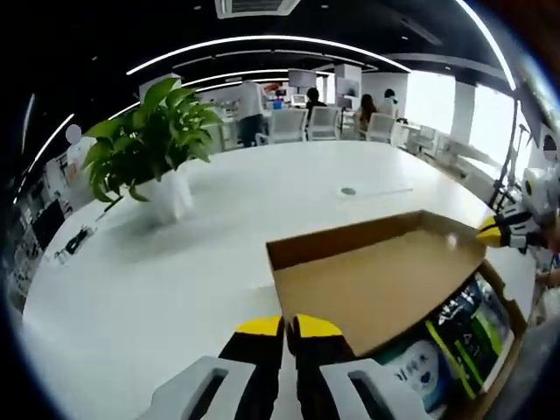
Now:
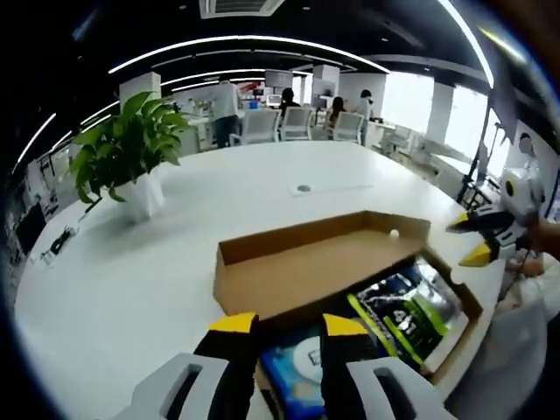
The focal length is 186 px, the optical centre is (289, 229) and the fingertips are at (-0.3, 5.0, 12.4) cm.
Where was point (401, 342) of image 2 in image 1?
[469, 366]
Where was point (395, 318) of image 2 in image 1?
[464, 341]
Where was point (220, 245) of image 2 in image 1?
[268, 246]
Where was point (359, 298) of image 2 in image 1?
[435, 322]
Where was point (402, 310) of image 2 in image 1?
[469, 332]
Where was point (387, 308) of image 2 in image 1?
[457, 331]
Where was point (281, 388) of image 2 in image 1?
out of view
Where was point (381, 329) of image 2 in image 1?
[453, 353]
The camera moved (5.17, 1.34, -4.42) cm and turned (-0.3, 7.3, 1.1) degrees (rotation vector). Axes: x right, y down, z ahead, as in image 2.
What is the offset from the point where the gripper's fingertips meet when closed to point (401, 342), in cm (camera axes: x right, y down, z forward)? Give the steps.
Same point in image 1: (469, 366)
Lens distortion: too large to triangulate
Depth: about 13.8 cm
Right of the camera: about 11.4 cm
Down from the camera: about 11.6 cm
From the fingertips = (right, down, depth) - fingertips = (11.4, 11.6, 13.8) - (-0.3, 5.0, 12.4) = (11.7, 6.6, 1.4) cm
If I closed now, would that point be between the fingertips? no
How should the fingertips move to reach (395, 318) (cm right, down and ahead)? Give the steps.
Same point in image 1: (464, 341)
Lens distortion: too large to triangulate
Depth: about 16.2 cm
Right of the camera: about 11.5 cm
Down from the camera: about 9.7 cm
From the fingertips = (right, down, depth) - fingertips = (11.5, 9.7, 16.2) - (-0.3, 5.0, 12.4) = (11.8, 4.7, 3.8) cm
If I closed now, would that point be between the fingertips? no
